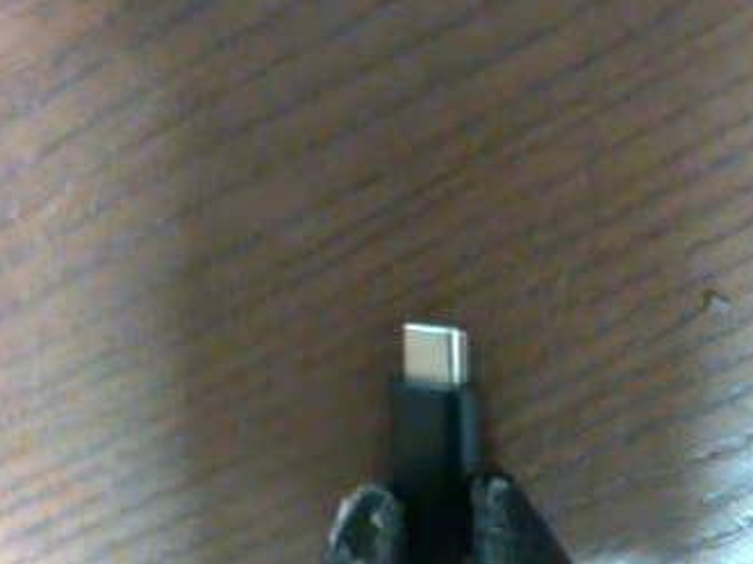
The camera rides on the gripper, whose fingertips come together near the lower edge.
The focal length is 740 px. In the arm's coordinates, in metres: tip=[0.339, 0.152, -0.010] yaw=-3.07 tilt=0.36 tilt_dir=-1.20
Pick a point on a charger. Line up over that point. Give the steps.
Charger: at (435, 394)
Going straight down, the gripper lands at: (420, 549)
Error right in the picture ≈ 0.001 m
Error up in the picture ≈ 0.020 m
Picture right, in the arm's axes = (cos(yaw), sin(yaw)) = (cos(-3.07), sin(-3.07)) = (-0.997, -0.072)
Picture up, in the arm's axes = (-sin(yaw), cos(yaw)) = (0.072, -0.997)
Move = error right * picture right + error up * picture up = 0.001 * (-0.997, -0.072) + 0.020 * (0.072, -0.997) = (0.000, -0.020) m
Target = tip + move = (0.339, 0.152) + (0.000, -0.020) = (0.339, 0.132) m
Length of the move = sqrt(0.000^2 + (-0.020)^2) = 0.02000 m
Already lined up (within 0.02 m)? 0.02000 >= 0.02, so no
